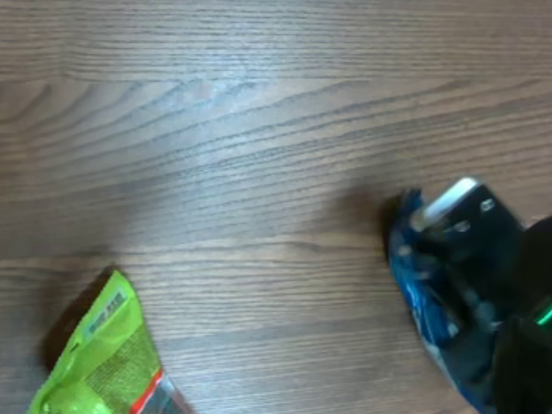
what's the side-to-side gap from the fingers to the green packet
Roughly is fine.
Around 0.07 meters to the left.

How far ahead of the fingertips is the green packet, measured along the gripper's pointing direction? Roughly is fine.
Something like 0.14 meters.

